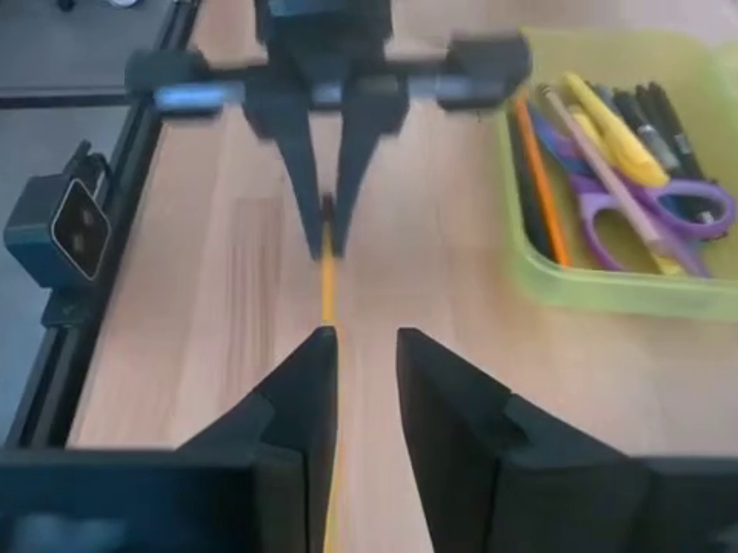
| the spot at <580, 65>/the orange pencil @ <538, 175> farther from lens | the spot at <580, 65> |
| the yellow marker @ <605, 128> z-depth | 33cm |
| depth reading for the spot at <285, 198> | 32cm |
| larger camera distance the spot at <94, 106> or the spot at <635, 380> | the spot at <94, 106> |
